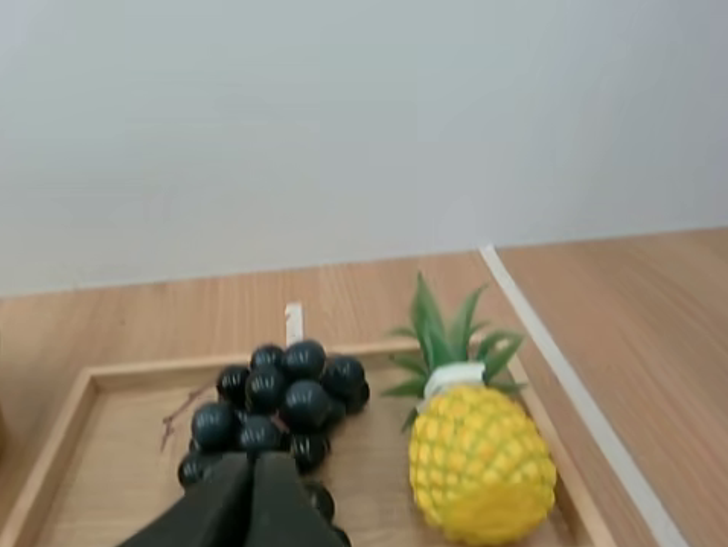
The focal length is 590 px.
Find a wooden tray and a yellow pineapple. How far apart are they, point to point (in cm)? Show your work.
Wooden tray: at (104, 479), depth ≈ 30.6 cm
Yellow pineapple: at (483, 473), depth ≈ 22.5 cm
Offset in the image plane ≈ 17.7 cm
Depth offset = 30.6 - 22.5 = 8.1 cm
Straight-line distance = √(offset in the image plane² + depth offset²) = √(17.7² + 8.1²) = 19.5 cm
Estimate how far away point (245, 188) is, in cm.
46.0
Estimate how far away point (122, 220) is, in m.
0.469
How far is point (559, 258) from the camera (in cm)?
47.7
